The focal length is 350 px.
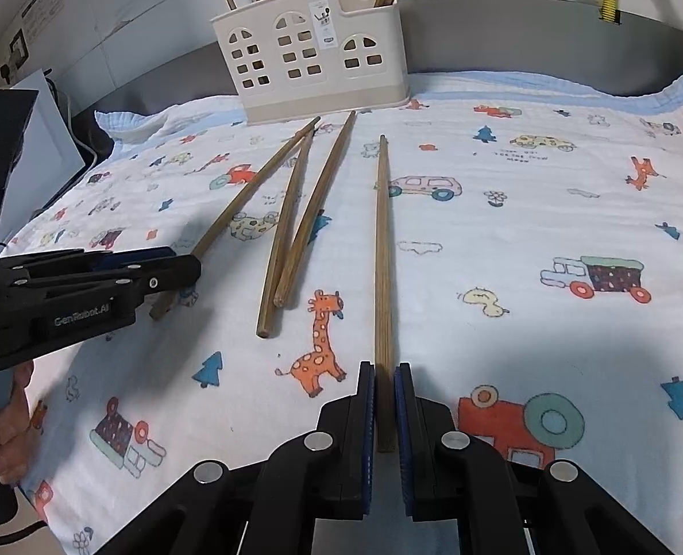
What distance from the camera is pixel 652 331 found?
0.106 metres

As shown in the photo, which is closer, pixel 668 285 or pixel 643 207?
pixel 668 285

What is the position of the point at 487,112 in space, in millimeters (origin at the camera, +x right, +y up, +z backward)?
(131, 153, -280)

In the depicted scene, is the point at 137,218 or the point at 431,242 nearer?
the point at 431,242

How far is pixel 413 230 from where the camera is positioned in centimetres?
18.6

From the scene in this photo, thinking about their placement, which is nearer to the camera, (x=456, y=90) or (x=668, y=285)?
(x=668, y=285)

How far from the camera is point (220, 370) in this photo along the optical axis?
0.152 m

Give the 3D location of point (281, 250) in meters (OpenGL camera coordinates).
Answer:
(-0.033, 0.015, -0.194)

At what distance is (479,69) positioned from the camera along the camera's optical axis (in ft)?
1.150

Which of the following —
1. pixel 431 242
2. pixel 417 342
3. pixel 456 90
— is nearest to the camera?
pixel 417 342

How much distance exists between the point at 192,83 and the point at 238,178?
11.97 inches

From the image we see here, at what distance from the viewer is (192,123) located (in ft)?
1.506

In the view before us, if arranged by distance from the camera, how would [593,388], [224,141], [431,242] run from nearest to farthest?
[593,388] < [431,242] < [224,141]

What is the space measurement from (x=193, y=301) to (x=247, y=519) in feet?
0.473

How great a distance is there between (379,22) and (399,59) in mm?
46

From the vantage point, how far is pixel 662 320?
0.354 feet

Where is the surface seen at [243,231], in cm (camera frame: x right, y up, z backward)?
(-6.3, 2.9, -22.2)

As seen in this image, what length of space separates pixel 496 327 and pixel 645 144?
0.244 meters

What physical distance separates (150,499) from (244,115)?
436 millimetres

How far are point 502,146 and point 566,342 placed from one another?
17.0cm

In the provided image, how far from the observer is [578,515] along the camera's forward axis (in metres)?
0.045

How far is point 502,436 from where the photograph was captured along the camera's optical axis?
10.2 cm

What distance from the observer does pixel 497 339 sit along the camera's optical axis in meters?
0.129
